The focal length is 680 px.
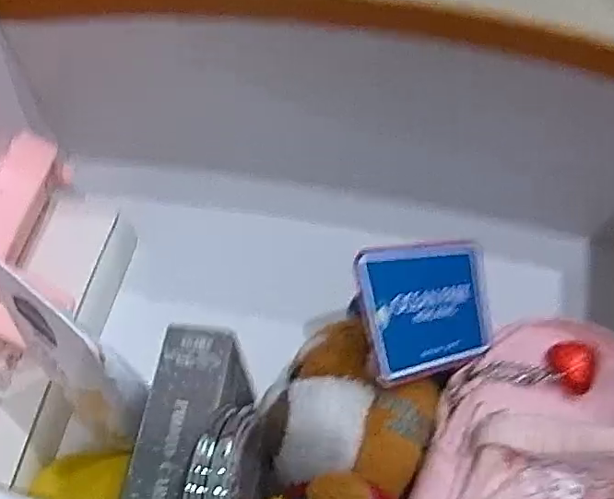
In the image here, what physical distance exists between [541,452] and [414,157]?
13.6cm

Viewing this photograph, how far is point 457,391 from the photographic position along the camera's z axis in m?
0.206

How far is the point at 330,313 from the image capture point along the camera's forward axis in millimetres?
284

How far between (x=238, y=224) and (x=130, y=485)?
0.146 m

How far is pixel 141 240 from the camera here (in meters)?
0.313

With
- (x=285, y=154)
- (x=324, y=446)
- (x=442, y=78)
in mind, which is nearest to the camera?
(x=324, y=446)

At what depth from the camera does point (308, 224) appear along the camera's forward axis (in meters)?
0.310

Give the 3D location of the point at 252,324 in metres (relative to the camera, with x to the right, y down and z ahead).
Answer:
(-0.023, 0.031, 0.284)

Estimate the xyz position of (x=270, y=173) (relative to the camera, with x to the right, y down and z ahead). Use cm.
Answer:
(-1.6, -3.5, 31.7)

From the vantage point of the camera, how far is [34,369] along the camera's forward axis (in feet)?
0.830

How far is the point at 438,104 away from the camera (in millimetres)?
254

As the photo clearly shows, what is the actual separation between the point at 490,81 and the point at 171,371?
150 mm

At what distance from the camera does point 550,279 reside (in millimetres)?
283

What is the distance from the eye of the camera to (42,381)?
251 millimetres

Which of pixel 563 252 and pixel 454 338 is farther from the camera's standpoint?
pixel 563 252

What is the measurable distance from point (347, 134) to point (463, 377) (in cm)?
11.6

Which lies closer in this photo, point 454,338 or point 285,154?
point 454,338

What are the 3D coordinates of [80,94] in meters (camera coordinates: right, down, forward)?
(-0.097, -0.072, 0.291)

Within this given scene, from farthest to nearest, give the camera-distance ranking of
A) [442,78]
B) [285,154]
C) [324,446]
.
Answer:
[285,154], [442,78], [324,446]

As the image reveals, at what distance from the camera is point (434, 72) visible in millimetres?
242

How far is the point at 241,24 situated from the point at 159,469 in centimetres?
15.7

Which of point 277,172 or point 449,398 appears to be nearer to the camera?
point 449,398

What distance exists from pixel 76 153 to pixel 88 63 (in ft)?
0.226
